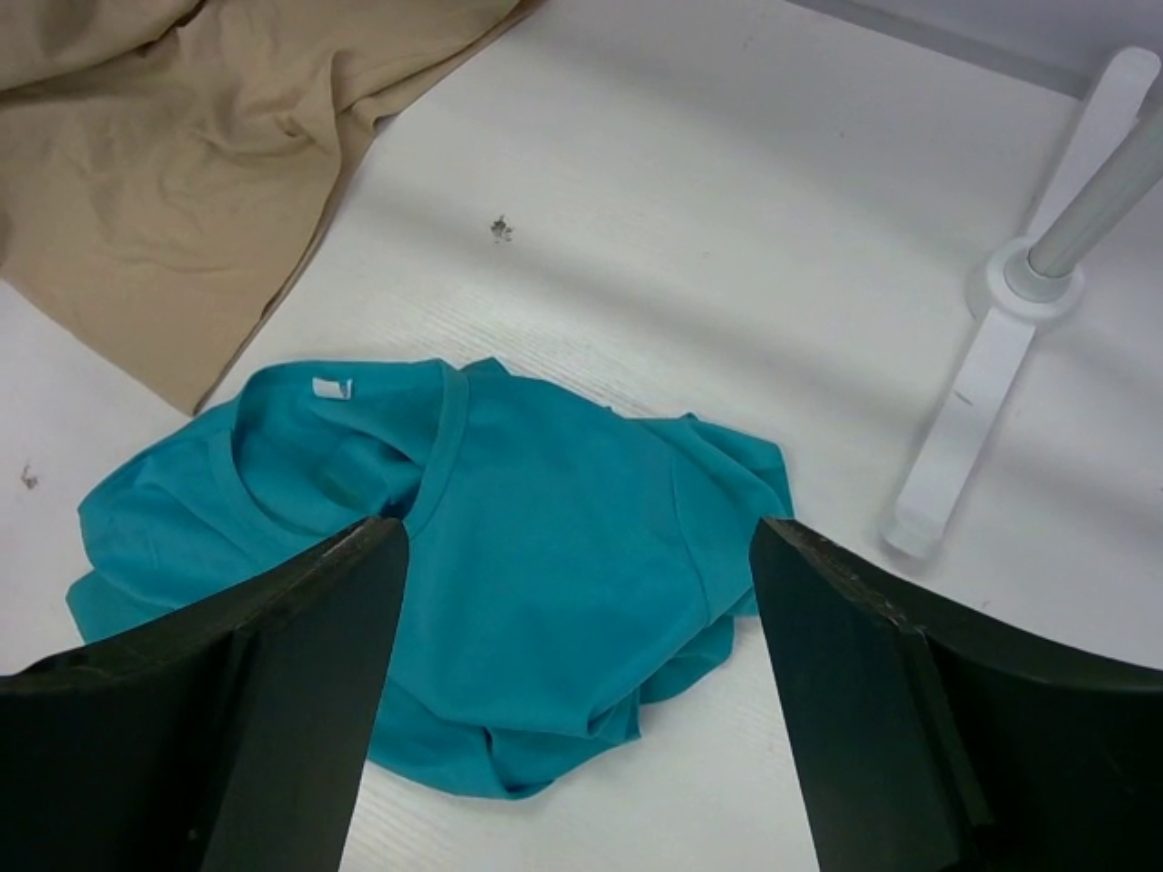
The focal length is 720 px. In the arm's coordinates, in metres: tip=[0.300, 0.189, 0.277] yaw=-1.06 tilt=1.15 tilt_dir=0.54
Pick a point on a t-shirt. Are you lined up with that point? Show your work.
T-shirt: at (578, 535)
Spot straight below the gripper: (618, 602)
Gap right in the picture ≈ -0.020 m
Gap up in the picture ≈ 0.034 m
Picture right, in the arm's axes = (cos(yaw), sin(yaw)) = (cos(-1.06), sin(-1.06)) = (0.489, -0.872)
Picture up, in the arm's axes = (-sin(yaw), cos(yaw)) = (0.872, 0.489)
Move = gap right × picture right + gap up × picture up = -0.020 × (0.489, -0.872) + 0.034 × (0.872, 0.489) = (0.020, 0.034) m
New position = tip + move = (0.300, 0.189) + (0.020, 0.034) = (0.320, 0.223) m
Length of the move = √(0.020² + 0.034²) = 0.039 m
Lined up (within 0.02 m)? 0.039 ≥ 0.02, so no
